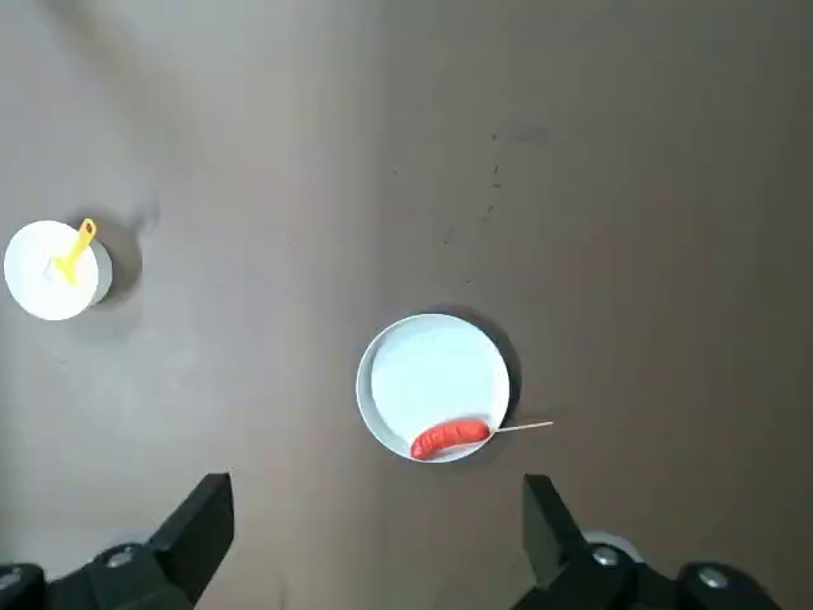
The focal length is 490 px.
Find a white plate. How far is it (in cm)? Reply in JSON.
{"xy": [433, 369], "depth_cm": 60.3}
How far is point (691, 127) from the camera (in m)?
0.554
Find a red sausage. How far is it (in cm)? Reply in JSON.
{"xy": [447, 435], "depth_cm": 58.9}
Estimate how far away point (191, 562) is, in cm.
11.2
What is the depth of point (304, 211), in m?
0.600
